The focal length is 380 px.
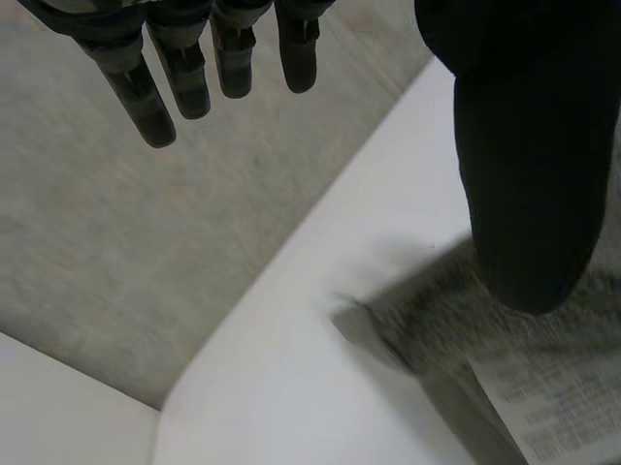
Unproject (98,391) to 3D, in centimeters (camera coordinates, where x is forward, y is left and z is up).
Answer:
(47.9, 27.0, -19.8)

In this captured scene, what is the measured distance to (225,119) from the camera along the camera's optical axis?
49.2 centimetres

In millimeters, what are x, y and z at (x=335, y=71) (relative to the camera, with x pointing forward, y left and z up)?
(517, -32, 225)

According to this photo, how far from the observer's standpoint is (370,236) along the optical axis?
36.3 centimetres

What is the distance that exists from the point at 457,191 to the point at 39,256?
0.482m

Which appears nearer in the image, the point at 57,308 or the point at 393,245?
the point at 393,245

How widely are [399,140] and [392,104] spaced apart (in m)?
0.123

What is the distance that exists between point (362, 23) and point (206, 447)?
538 mm

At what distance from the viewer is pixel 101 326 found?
500mm

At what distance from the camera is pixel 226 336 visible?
492mm

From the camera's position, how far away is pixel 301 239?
1.652ft

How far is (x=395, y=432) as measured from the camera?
20.1cm

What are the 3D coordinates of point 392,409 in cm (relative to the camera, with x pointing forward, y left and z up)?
(21.3, -4.6, -9.8)

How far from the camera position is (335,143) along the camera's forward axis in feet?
1.762

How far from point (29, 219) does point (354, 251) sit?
39.1 centimetres

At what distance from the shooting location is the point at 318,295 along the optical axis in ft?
1.205

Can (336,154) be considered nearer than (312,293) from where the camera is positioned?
No

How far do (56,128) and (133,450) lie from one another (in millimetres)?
384

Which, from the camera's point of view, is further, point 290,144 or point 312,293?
point 290,144

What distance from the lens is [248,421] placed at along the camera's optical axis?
319mm

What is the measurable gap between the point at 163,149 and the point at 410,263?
0.349 metres
